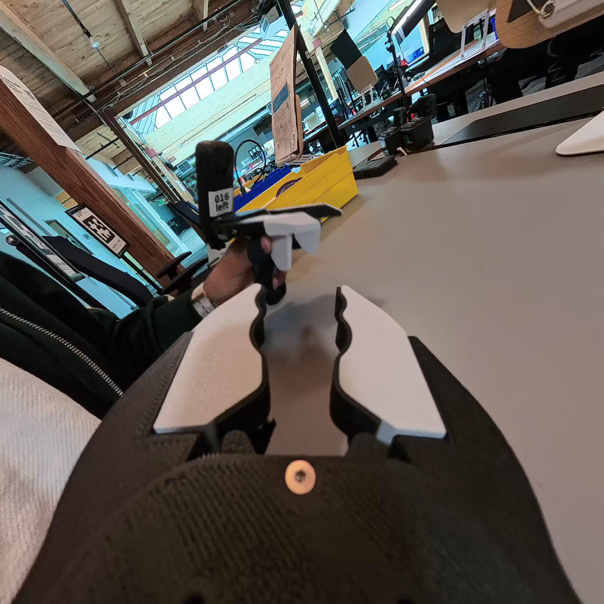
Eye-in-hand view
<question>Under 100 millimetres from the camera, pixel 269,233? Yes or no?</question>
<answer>no</answer>
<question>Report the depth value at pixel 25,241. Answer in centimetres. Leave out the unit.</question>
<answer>59.6</answer>
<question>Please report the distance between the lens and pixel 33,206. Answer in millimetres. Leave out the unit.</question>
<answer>4292</answer>
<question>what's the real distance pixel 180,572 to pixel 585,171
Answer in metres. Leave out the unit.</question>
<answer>0.416</answer>
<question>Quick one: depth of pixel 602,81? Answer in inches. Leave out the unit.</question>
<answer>15.2</answer>
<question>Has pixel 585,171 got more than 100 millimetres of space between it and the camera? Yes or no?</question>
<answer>yes</answer>
